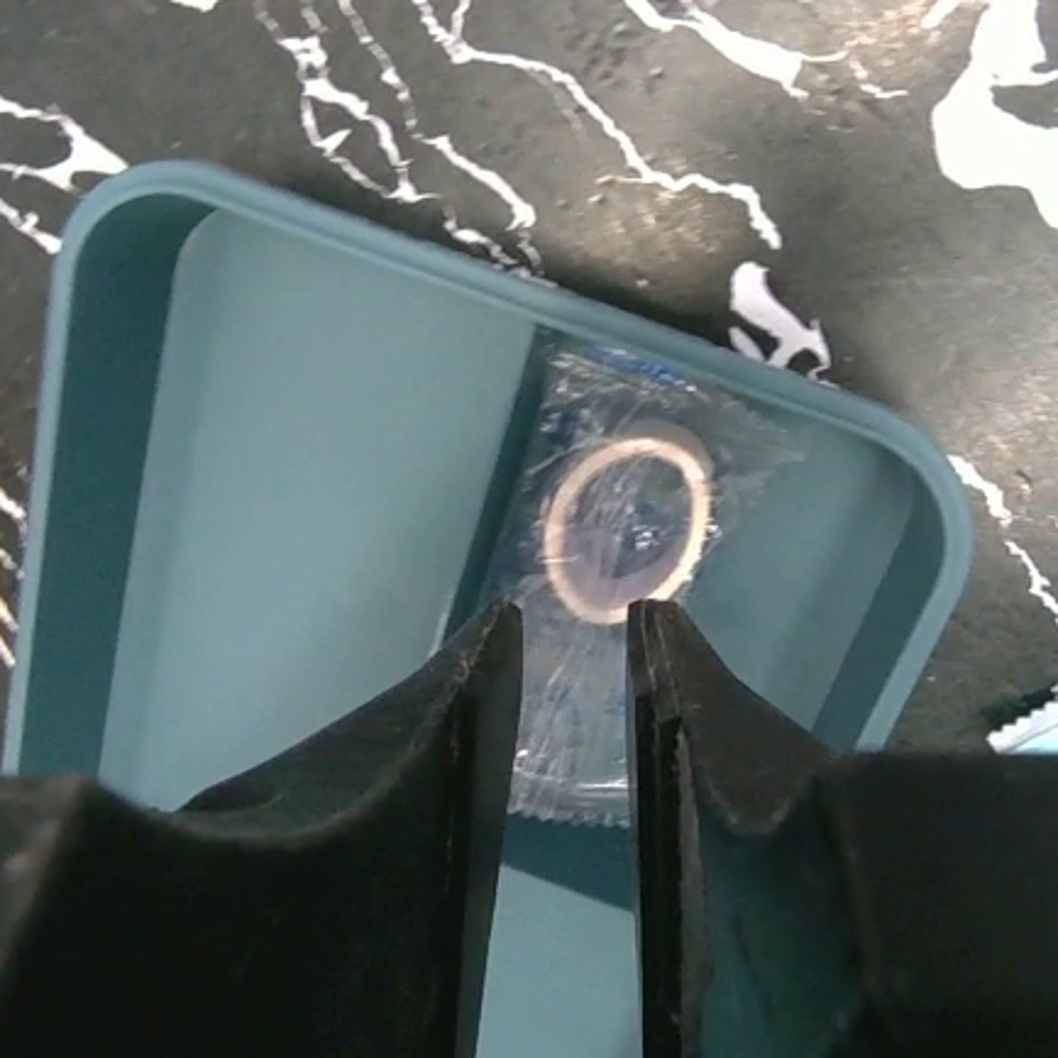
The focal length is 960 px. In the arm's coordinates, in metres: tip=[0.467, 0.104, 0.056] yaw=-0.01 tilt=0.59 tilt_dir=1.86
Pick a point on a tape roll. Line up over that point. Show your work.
Tape roll: at (592, 597)
Going straight down, the gripper lands at: (606, 553)
Error right in the picture ≈ -0.002 m
Error up in the picture ≈ -0.008 m
Picture right, in the arm's axes = (cos(yaw), sin(yaw)) = (cos(-0.01), sin(-0.01)) = (1.000, -0.010)
Picture up, in the arm's axes = (-sin(yaw), cos(yaw)) = (0.010, 1.000)
Move = error right * picture right + error up * picture up = -0.002 * (1.000, -0.010) + (-0.008) * (0.010, 1.000) = (-0.002, -0.008) m
Target = tip + move = (0.467, 0.104) + (-0.002, -0.008) = (0.465, 0.096) m
Distance to move = sqrt((-0.002)^2 + (-0.008)^2) = 0.008 m
Lined up before the move (within 0.02 m)? 0.008 < 0.02, so yes
